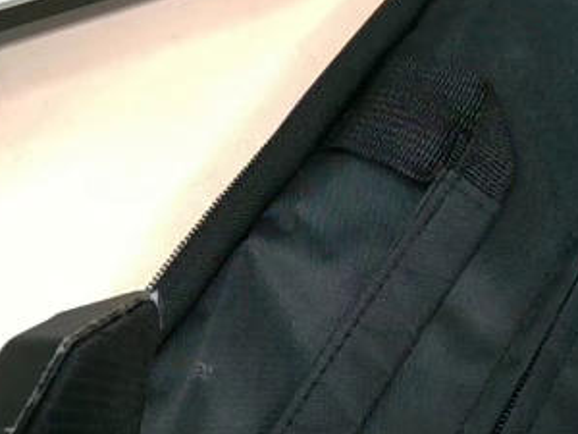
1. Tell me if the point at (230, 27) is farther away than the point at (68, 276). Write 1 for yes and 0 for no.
1
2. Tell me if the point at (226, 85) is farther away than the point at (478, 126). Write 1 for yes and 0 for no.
1
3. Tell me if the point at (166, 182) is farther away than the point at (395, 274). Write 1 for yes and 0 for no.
1
